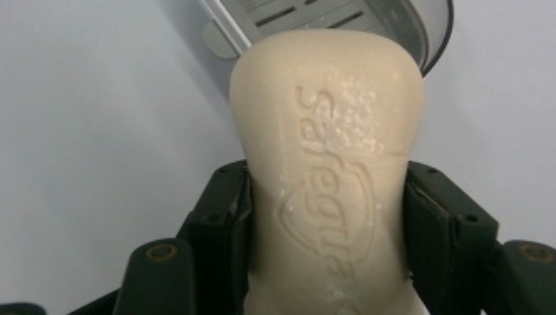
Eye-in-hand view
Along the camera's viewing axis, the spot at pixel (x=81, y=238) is eighteen centimetres out.
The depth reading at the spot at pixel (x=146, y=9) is twenty centimetres.
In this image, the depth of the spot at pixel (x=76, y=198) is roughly eighteen centimetres.
